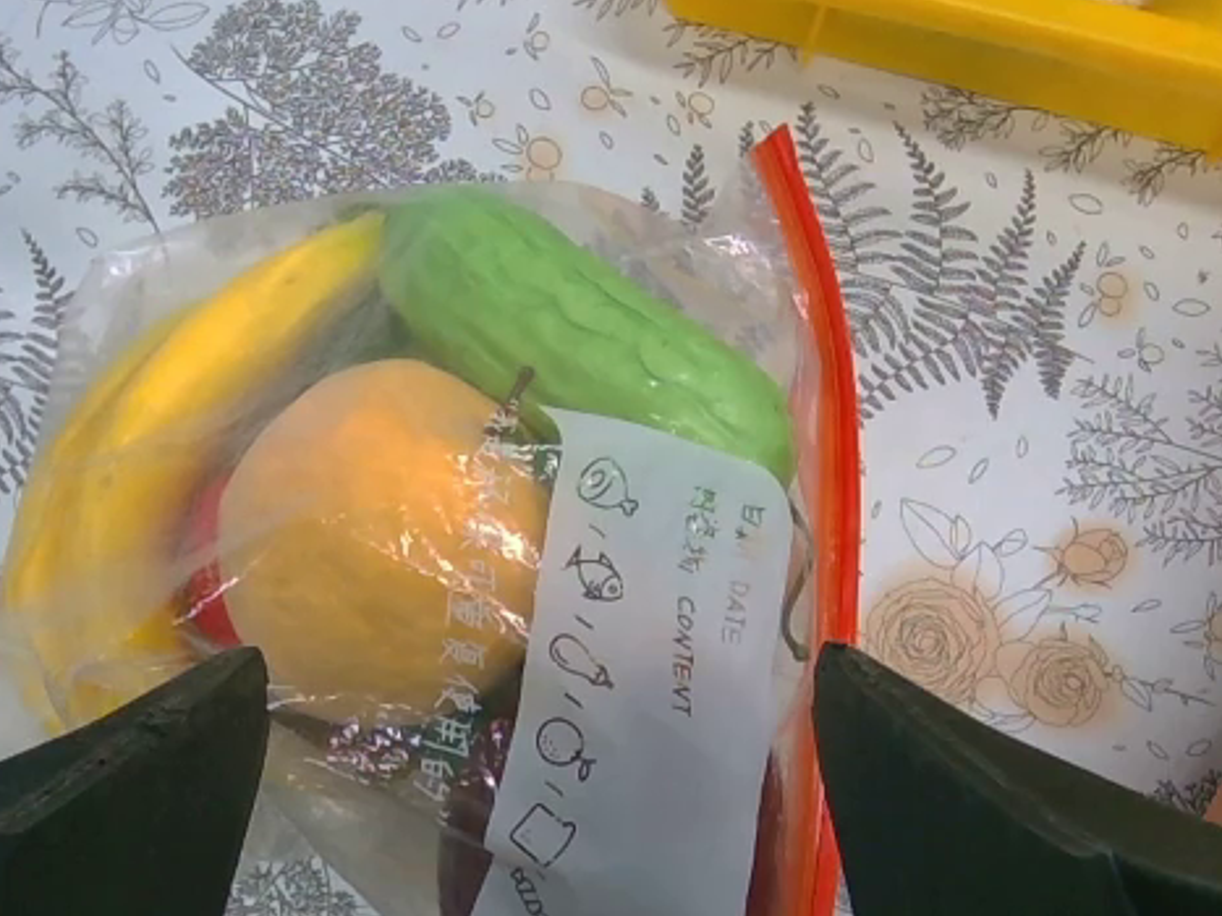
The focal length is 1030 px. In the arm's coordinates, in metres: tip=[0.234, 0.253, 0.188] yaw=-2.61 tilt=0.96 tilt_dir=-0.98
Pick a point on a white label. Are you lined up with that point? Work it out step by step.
White label: at (540, 765)
Going straight down, the gripper lands at: (559, 662)
Error right in the image: about -0.004 m
Error up in the image: about -0.019 m
Image right, in the arm's axes = (cos(yaw), sin(yaw)) = (cos(-2.61), sin(-2.61)) = (-0.862, -0.507)
Image up, in the arm's axes = (-sin(yaw), cos(yaw)) = (0.507, -0.862)
Move = error right * image right + error up * image up = -0.004 * (-0.862, -0.507) + (-0.019) * (0.507, -0.862) = (-0.006, 0.018) m
Goal = tip + move = (0.234, 0.253) + (-0.006, 0.018) = (0.228, 0.271) m
Length of the move = sqrt((-0.006)^2 + 0.018^2) = 0.019 m
Lined up (within 0.02 m)? 0.019 < 0.02, so yes
